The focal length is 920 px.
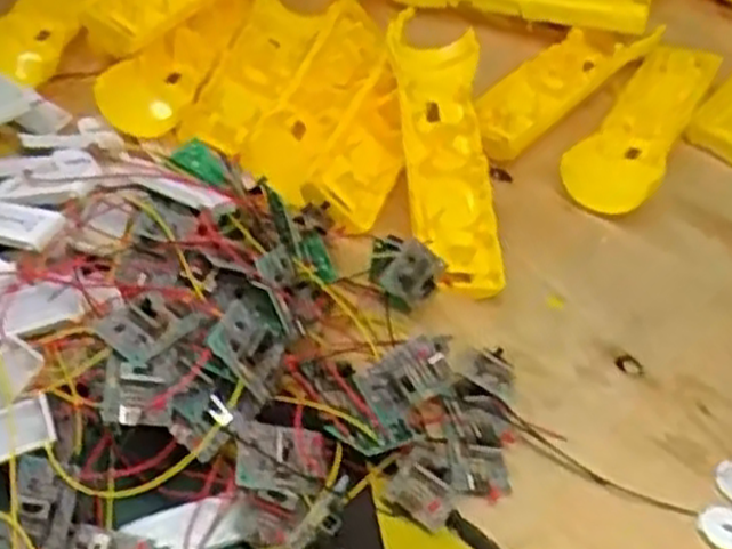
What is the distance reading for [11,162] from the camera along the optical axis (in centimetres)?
44.0

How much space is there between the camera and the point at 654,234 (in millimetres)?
481

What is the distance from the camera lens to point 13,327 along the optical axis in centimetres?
37.9

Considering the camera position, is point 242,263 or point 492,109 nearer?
point 242,263

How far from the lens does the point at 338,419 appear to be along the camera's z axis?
0.38m

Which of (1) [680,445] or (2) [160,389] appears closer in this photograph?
(2) [160,389]

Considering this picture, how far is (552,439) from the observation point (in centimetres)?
39.5

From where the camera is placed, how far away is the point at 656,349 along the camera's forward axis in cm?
43.4

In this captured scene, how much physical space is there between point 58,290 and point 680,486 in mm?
268

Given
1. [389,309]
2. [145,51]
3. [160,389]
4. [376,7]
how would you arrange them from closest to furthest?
[160,389] → [389,309] → [145,51] → [376,7]

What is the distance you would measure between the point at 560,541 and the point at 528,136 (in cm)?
22.8

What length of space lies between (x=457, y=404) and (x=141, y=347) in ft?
0.44

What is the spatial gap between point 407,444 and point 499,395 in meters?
0.05

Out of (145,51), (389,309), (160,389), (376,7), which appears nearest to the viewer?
(160,389)

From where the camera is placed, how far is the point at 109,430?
1.207 ft

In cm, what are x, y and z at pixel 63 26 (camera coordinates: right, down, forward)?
(-16.9, -13.8, 50.1)

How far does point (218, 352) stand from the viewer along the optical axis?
0.35 meters

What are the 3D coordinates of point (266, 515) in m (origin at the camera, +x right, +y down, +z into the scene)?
(-0.039, 0.094, 0.356)

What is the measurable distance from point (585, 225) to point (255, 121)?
7.06 inches

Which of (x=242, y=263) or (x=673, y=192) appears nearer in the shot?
(x=242, y=263)

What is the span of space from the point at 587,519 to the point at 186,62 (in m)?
0.30

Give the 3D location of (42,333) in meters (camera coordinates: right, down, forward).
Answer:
(-0.134, 0.025, 0.375)

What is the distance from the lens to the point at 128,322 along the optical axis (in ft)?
1.15
